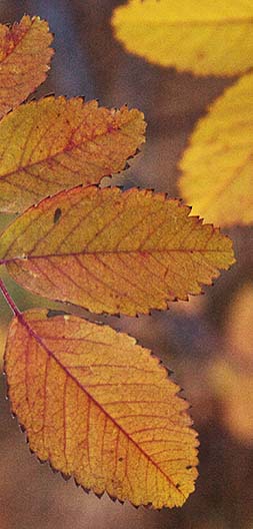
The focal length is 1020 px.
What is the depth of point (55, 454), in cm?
13.8
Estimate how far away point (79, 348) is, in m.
0.137
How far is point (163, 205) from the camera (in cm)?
14.1
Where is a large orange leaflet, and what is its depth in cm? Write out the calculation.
Position in the image: (101, 408)
Edge pixels: (13, 322), (187, 494)
Size in the image = √((187 - 13)² + (494 - 322)²) = 245 px
Physical size ≈ 3.3 cm
Distance = focal length · physical size / size in the image = 1020 · 3.3 / 245 = 13.7 cm
